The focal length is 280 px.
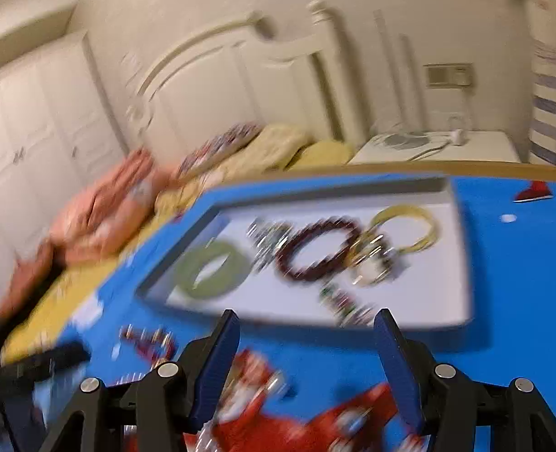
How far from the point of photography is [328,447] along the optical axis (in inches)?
4.44

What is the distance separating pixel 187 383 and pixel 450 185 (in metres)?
0.252

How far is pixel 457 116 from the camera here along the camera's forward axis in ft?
2.538

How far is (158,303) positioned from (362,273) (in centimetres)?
18.2

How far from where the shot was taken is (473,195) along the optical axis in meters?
0.237

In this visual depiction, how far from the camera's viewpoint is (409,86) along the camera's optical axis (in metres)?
0.818

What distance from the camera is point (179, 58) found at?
1.198 meters

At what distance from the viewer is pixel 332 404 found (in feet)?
0.440

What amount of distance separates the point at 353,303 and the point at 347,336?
0.041 m

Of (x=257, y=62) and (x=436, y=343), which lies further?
(x=257, y=62)

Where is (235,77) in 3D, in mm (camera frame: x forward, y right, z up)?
(1124, -204, 665)

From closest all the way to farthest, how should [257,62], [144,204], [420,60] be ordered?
1. [420,60]
2. [257,62]
3. [144,204]

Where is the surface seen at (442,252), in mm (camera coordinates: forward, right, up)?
(196, 130, -19)

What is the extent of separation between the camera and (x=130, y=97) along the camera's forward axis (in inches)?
66.39

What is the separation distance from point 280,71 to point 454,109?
668mm

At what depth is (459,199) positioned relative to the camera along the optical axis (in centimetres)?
24.2

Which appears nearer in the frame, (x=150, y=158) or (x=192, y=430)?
(x=192, y=430)
